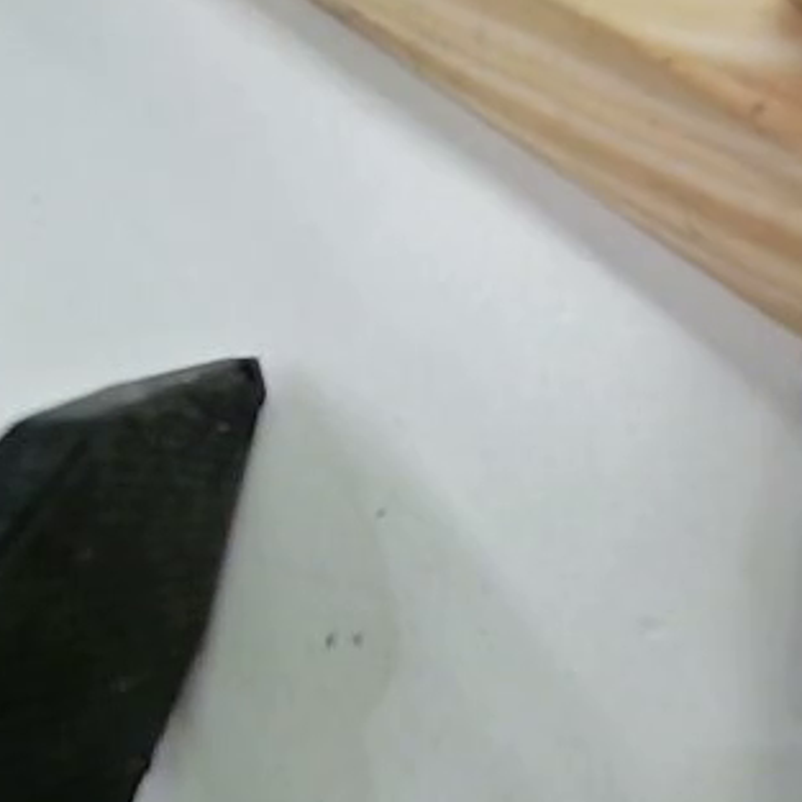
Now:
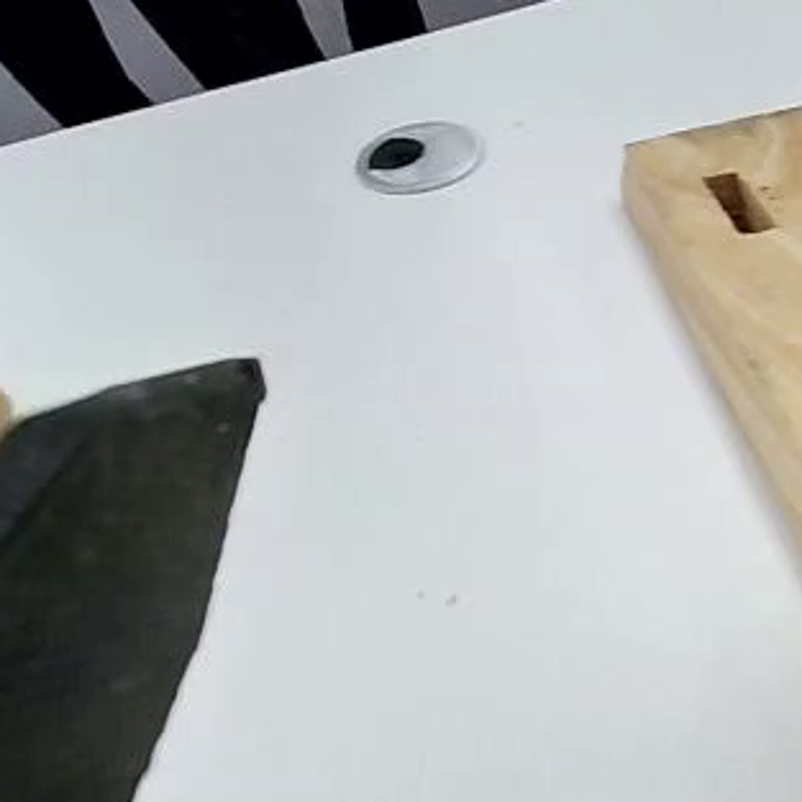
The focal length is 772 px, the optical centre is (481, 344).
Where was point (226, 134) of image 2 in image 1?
out of view
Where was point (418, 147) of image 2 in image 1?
out of view
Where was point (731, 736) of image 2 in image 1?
[327, 235]
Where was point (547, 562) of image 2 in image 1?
[49, 64]
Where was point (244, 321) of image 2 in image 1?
out of view
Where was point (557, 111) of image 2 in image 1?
out of view
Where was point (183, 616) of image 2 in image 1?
on the gripper
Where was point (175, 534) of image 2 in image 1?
on the gripper
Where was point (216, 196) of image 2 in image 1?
out of view
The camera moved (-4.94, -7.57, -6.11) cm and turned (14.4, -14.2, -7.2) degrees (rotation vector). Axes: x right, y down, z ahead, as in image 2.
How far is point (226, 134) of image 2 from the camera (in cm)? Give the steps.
Match in image 1: out of view, so can't triangulate
Estimated depth ≈ 39.5 cm
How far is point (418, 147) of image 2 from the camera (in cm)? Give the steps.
Match in image 1: out of view, so can't triangulate
Estimated depth ≈ 36.8 cm
